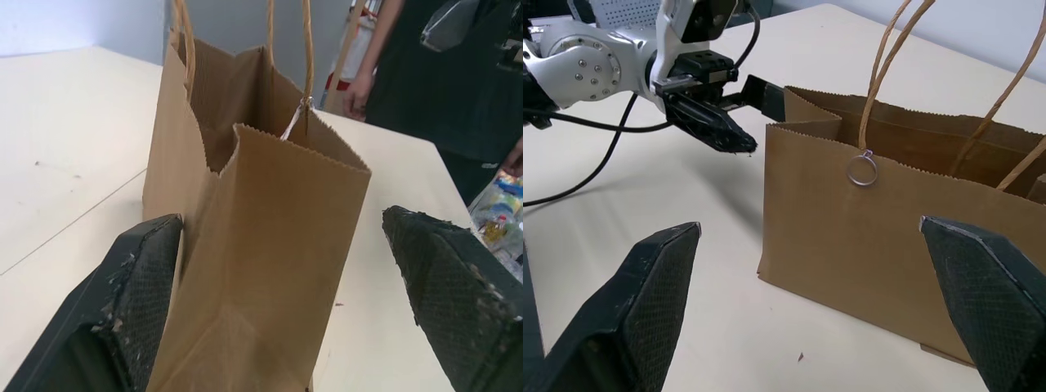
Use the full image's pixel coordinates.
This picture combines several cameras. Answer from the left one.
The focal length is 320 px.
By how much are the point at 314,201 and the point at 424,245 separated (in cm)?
4.2

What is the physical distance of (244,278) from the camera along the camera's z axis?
124mm

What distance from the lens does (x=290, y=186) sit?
0.109 metres

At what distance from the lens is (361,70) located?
2.873 feet

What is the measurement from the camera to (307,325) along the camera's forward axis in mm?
136

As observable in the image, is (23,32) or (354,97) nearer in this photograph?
(23,32)

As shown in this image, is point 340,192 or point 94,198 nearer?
point 340,192

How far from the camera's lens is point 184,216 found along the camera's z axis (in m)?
0.108

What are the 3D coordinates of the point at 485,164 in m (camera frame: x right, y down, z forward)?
(0.599, -0.087, 0.847)

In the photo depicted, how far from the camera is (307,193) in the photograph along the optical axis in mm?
111

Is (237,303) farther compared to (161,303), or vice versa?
(237,303)

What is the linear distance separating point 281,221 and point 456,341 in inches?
2.45

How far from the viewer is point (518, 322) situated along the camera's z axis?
55mm

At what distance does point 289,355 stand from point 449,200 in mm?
417

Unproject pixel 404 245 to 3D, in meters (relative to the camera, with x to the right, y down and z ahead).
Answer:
(0.040, 0.013, 0.089)

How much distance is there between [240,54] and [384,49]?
2.517 ft

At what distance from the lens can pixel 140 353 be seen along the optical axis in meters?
0.067
